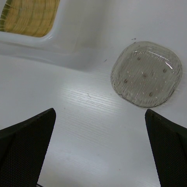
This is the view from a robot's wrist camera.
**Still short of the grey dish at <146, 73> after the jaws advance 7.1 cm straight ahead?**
Yep.

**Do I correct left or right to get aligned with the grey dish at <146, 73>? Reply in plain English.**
The grey dish at <146, 73> lies to the gripper's right.

